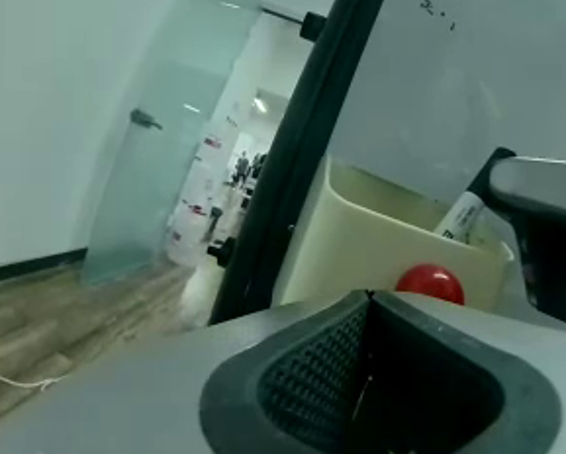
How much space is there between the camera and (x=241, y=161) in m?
2.998

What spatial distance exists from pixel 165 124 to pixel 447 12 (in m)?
2.049

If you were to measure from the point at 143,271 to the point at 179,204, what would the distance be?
59.9 cm

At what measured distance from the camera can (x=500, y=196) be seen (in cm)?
13.6

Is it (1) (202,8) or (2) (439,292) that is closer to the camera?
(2) (439,292)

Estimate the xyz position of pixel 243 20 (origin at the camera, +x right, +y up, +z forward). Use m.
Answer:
(-0.433, 1.736, 2.210)

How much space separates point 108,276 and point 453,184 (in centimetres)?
218.5

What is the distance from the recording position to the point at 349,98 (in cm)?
22.6

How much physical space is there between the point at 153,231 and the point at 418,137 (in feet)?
7.752

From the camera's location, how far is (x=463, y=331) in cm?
7.6

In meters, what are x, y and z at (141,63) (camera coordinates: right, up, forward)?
(-0.855, 0.870, 1.527)

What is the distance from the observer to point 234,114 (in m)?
2.616

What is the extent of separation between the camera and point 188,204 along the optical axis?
2.571 m

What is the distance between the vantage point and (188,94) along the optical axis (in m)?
2.060

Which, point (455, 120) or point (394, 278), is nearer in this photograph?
point (394, 278)

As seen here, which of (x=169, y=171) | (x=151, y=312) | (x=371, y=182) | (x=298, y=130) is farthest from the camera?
(x=169, y=171)

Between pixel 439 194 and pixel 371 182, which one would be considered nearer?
pixel 371 182

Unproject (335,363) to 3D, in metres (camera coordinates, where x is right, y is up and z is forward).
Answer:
(0.015, -0.045, 0.096)

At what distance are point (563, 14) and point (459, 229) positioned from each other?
382 millimetres

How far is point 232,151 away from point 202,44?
3.299 feet

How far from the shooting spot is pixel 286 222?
232 millimetres

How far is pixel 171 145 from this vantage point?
2123 millimetres

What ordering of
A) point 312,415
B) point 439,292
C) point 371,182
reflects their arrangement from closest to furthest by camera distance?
point 312,415 < point 439,292 < point 371,182
